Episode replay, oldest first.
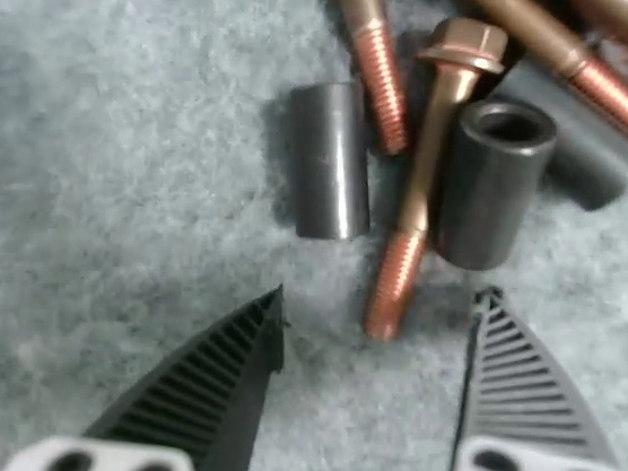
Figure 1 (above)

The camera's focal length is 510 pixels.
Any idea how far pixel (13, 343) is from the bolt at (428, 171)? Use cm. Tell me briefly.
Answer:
Just about 12.1 centimetres.
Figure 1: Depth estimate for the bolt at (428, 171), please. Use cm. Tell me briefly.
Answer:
11.3 centimetres, roughly.
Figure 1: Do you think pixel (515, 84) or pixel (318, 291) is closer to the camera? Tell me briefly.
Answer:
Pixel (515, 84).
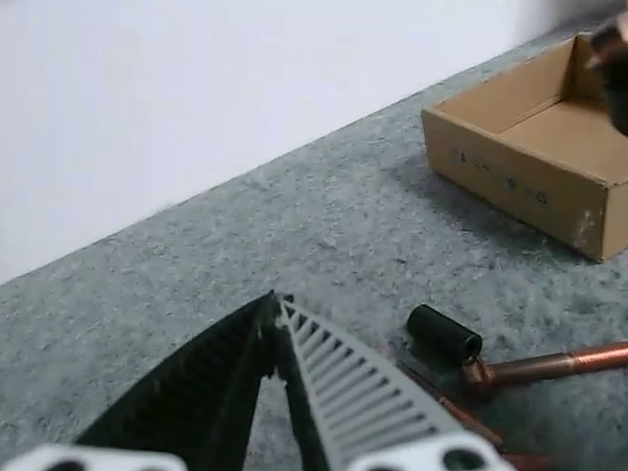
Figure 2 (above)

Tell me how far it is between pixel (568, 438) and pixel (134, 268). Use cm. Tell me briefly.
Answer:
About 30.7 centimetres, straight-line.
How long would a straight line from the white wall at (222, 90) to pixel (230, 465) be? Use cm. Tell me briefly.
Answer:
That's roughly 38.7 centimetres.
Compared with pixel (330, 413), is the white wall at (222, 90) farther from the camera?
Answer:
Yes.
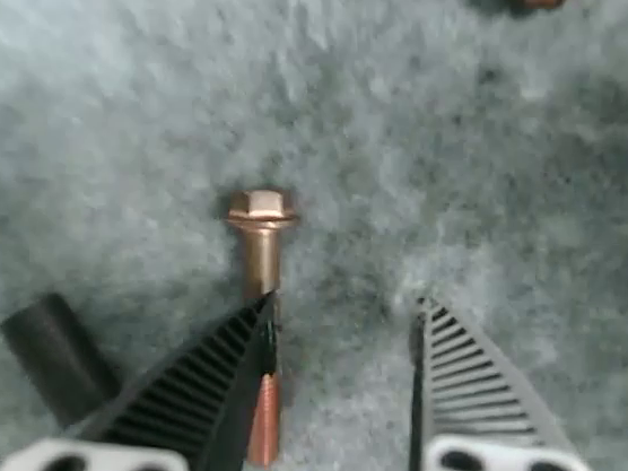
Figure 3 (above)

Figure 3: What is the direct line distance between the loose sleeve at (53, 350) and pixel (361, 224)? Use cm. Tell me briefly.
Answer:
About 8.9 centimetres.
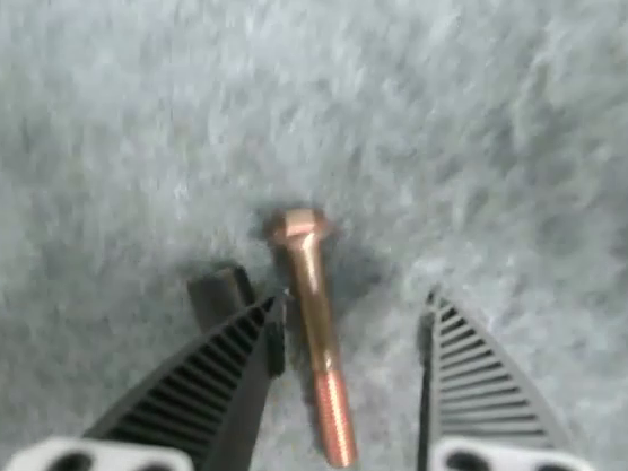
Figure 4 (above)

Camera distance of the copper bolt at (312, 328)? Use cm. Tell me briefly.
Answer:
I'd estimate 14.2 centimetres.
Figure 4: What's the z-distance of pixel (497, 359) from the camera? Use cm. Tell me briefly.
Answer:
Pixel (497, 359) sits about 9.8 centimetres away.
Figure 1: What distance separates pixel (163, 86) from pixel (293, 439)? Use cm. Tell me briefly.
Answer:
approx 9.7 centimetres
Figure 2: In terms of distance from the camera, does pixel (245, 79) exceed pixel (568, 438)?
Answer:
Yes.
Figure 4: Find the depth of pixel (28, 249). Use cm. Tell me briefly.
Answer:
I'd say 16.6 centimetres.
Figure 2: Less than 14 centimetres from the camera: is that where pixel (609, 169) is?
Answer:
No.
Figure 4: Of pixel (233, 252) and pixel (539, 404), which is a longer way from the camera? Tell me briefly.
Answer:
Pixel (233, 252) is further away.
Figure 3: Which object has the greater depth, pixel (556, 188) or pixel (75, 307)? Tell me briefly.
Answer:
Pixel (75, 307) sits farther back.
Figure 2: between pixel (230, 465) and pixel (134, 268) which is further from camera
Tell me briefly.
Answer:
Probably pixel (134, 268).
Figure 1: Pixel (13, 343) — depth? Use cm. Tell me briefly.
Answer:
Roughly 14.1 centimetres.
